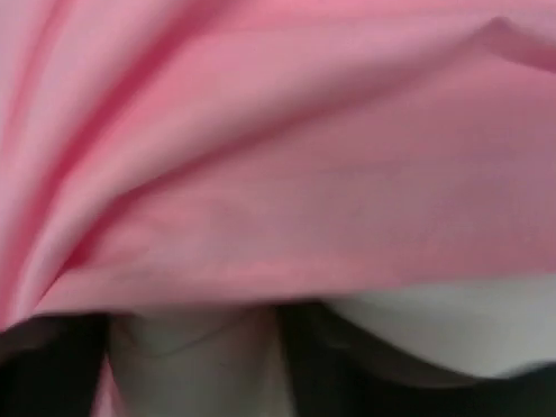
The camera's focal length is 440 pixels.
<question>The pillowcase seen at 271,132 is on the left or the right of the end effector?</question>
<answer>right</answer>
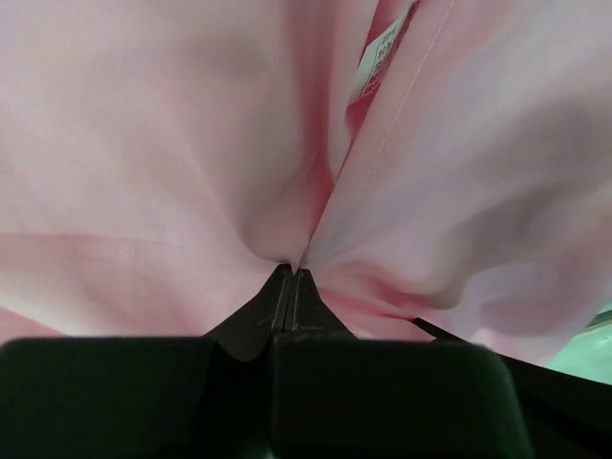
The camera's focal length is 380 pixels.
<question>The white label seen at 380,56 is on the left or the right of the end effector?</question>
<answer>right</answer>
